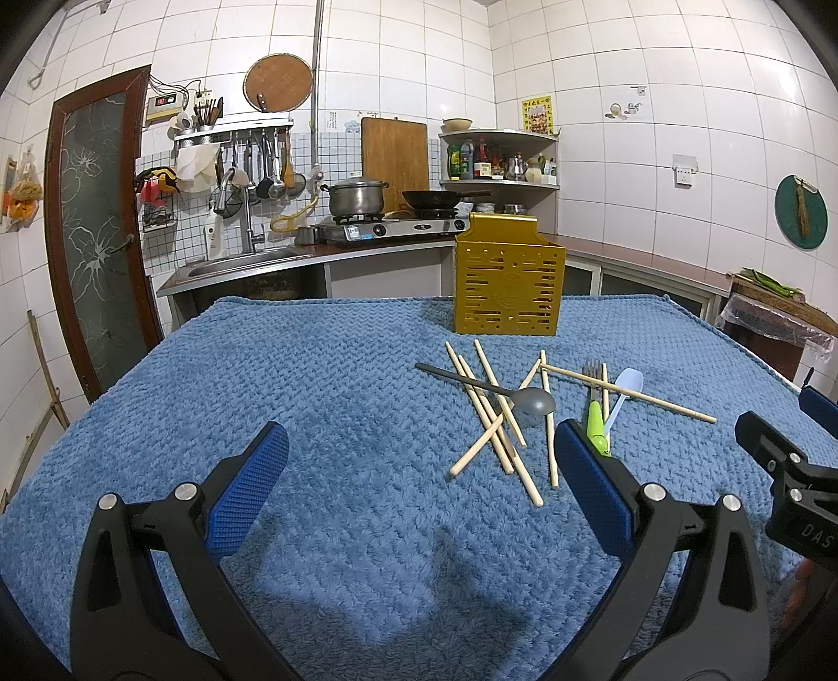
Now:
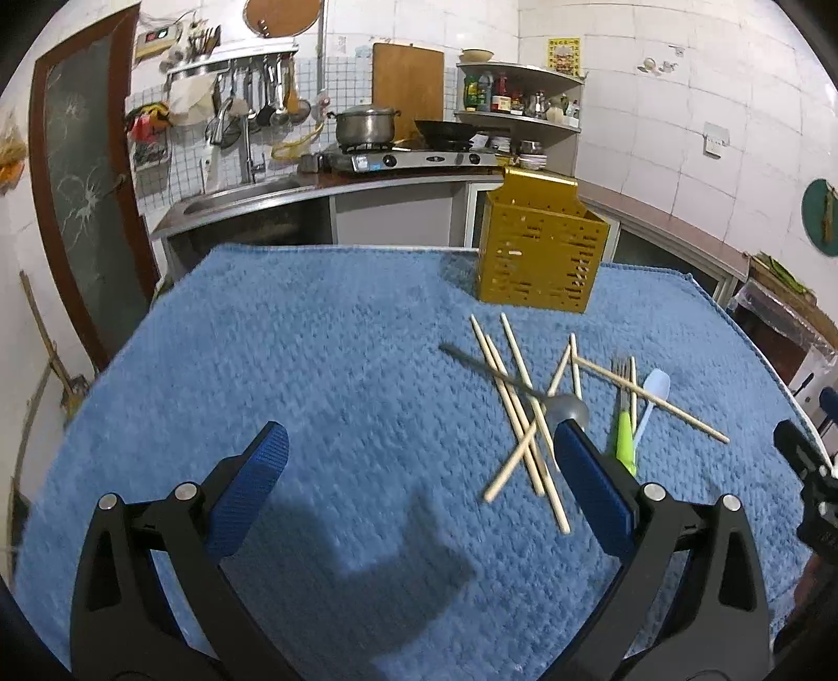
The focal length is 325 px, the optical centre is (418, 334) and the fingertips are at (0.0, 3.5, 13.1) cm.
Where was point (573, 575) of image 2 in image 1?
[552, 546]
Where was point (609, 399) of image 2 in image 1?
[580, 397]
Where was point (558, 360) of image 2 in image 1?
[527, 370]
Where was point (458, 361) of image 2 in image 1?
[432, 375]
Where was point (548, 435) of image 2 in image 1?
[516, 426]
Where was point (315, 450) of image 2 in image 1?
[297, 443]
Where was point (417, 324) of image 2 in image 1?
[396, 351]
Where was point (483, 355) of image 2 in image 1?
[455, 370]
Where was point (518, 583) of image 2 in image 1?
[490, 553]
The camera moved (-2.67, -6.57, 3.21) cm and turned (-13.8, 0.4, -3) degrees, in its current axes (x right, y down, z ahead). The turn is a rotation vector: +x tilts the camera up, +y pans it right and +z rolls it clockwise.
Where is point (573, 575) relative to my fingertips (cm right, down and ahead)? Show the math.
Same point in image 1: (552, 546)
Lens distortion: too large to triangulate
Estimated depth ≈ 15.1 cm
Right of the camera ≈ 10.2 cm
Down from the camera ≈ 15.9 cm
From the fingertips = (right, down, depth) - fingertips = (10.2, 15.9, 15.1) - (0.0, 3.5, 13.1) = (10.2, 12.4, 2.0) cm
Between the fingers? no
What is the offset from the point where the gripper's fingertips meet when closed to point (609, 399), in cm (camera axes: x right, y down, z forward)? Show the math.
Same point in image 1: (580, 397)
Lens distortion: noticeable, but triangulation still works here
Corrected for the turn = (580, 397) rotated by (13.8, -0.4, 3) degrees = (573, 326)
Parallax in y = 326 - 399 = -73 px
Pixels from centre = 326 - 334 = -8 px
Depth = (focal length × move down - pixels from centre × move ahead) / parallax = (325 × (-6.57) - (-8) × 3.21) / (-73) = (-2135.25 - (-25.68)) / (-73) = -2109.57 / (-73) = 28.9 cm
Right of the camera ≈ 19.7 cm
Down from the camera ≈ 6.7 cm
From the fingertips = (right, down, depth) - fingertips = (19.7, 6.7, 28.9) - (0.0, 3.5, 13.1) = (19.7, 3.2, 15.8) cm
Between the fingers? no
